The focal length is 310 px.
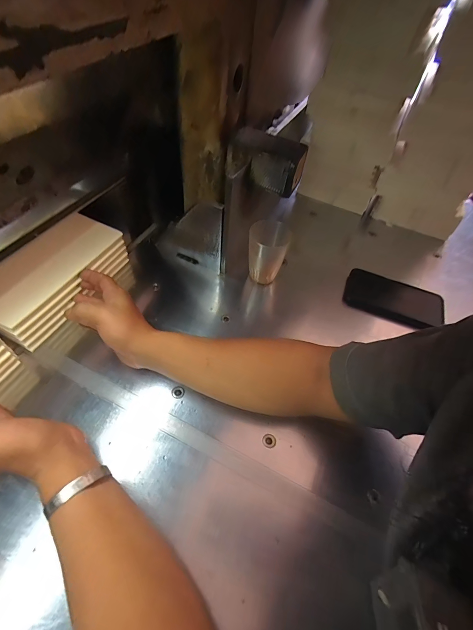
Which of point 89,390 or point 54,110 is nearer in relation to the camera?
point 54,110

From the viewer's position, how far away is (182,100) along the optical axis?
399 millimetres

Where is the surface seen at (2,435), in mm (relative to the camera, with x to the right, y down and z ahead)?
(-211, 108, 276)

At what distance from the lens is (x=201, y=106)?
40.0 cm

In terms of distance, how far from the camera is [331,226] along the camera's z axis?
0.685 metres

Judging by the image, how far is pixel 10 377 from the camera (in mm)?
420

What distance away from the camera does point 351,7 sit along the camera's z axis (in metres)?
0.437

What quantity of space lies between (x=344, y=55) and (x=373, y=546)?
2.464ft

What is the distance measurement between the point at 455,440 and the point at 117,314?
0.351 metres

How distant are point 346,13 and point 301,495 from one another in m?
0.680

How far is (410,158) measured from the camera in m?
0.548

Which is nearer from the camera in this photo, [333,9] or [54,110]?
[54,110]

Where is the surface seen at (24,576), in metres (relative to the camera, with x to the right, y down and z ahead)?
(-0.205, 0.253, 0.296)

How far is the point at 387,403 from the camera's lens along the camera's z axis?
30.2 centimetres

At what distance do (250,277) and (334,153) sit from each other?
298mm

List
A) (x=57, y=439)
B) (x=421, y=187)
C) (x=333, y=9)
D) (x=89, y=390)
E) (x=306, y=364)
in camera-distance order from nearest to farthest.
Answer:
1. (x=57, y=439)
2. (x=306, y=364)
3. (x=89, y=390)
4. (x=333, y=9)
5. (x=421, y=187)

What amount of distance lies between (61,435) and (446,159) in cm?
70.1

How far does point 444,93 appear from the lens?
44.8cm

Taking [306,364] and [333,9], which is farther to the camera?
[333,9]

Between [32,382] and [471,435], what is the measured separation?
1.729 ft

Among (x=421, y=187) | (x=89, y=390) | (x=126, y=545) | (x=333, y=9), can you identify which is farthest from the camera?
(x=421, y=187)

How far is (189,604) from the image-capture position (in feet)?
0.858

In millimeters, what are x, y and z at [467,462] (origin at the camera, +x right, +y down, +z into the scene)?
(162, 104, 215)
